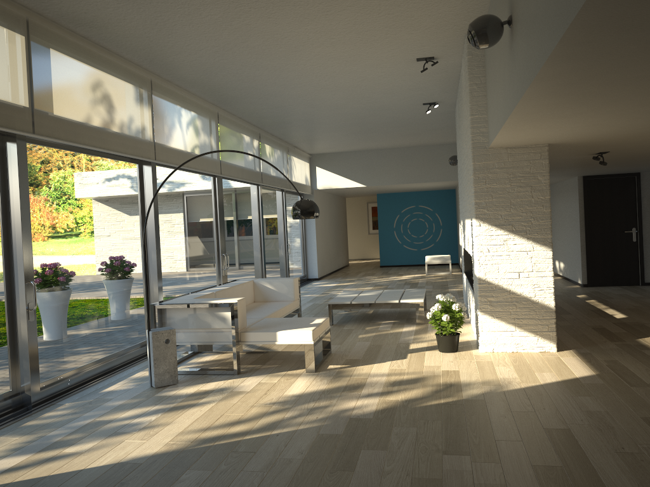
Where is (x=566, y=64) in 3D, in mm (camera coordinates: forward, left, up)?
(2537, -1089, 773)

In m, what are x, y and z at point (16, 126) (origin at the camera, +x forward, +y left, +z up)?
(4.12, 2.26, 0.80)

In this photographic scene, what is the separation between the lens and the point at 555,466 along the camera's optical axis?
2.87 m

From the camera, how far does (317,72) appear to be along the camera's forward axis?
21.1 ft

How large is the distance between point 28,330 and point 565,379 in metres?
4.16

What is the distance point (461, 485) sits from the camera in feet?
8.89

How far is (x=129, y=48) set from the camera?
5.30 meters

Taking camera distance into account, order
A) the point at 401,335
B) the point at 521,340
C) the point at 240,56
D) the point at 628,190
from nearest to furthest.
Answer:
1. the point at 521,340
2. the point at 240,56
3. the point at 401,335
4. the point at 628,190

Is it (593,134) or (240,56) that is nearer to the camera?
(593,134)

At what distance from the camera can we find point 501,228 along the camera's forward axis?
5.34 m

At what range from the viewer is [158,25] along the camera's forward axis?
476 centimetres

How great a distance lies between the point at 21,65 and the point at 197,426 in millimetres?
2944

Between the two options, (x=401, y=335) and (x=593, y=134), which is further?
(x=401, y=335)

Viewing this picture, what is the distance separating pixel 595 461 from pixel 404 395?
4.95 feet

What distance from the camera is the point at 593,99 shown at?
332 centimetres

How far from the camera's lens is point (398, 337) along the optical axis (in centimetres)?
631

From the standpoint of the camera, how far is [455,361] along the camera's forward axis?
5.12 meters

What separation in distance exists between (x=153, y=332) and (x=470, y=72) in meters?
3.73

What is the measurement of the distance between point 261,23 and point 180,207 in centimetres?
277

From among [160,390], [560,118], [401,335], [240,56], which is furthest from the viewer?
[401,335]

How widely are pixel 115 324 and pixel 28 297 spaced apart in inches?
50.6

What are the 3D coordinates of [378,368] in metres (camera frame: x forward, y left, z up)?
(5.01, -0.47, -1.17)

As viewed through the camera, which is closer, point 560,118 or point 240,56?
point 560,118
